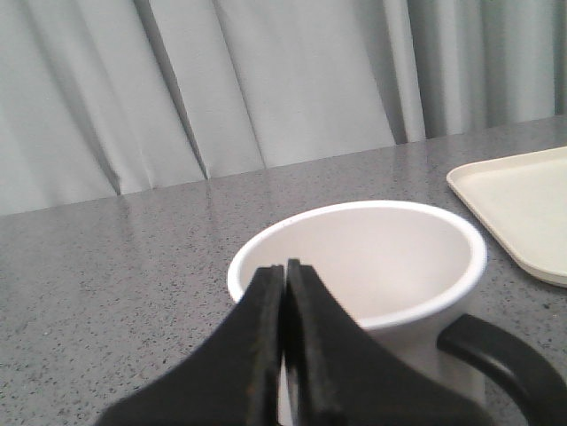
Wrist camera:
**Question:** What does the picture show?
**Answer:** A close view of a white, cup-like object on a speckled grey surface, with dark gripper parts in front, a cream-coloured flat item at the right and a pale curtain behind.

**Question:** What's the range from the camera to the spot at pixel [529, 86]? Use a full sentence.
**Answer:** From the lens, the spot at pixel [529, 86] is about 23.2 inches away.

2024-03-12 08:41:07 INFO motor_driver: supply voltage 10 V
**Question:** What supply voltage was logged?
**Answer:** 10 V

**Question:** Depth estimate for the white cylindrical mug @ [371, 266], please. Use a full sentence.
**Answer:** Looking through the camera, the white cylindrical mug @ [371, 266] is about 8.3 inches away.

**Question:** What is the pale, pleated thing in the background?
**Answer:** A curtain

